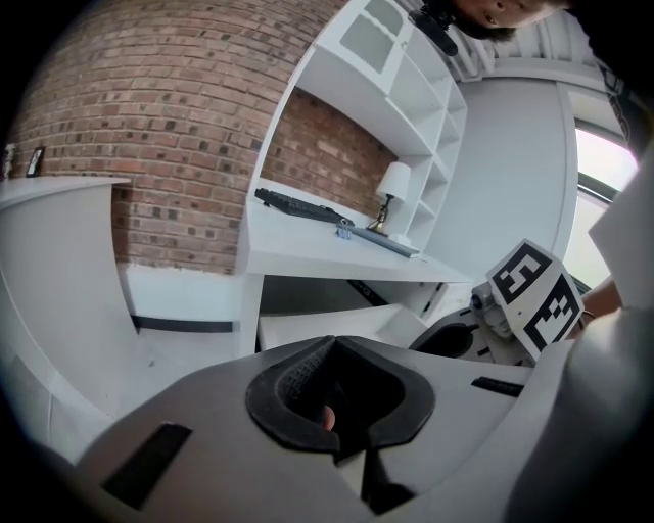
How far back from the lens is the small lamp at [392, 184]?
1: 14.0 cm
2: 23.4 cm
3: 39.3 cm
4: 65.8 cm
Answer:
4
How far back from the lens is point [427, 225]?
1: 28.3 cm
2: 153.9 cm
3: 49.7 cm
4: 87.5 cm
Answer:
4
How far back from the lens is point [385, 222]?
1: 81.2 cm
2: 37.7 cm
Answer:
1
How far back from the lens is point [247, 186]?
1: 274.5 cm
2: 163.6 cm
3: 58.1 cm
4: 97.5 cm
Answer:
3
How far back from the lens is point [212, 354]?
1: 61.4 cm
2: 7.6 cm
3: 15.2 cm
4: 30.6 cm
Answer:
1
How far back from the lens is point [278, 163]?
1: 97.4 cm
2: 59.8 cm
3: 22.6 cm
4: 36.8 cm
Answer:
2
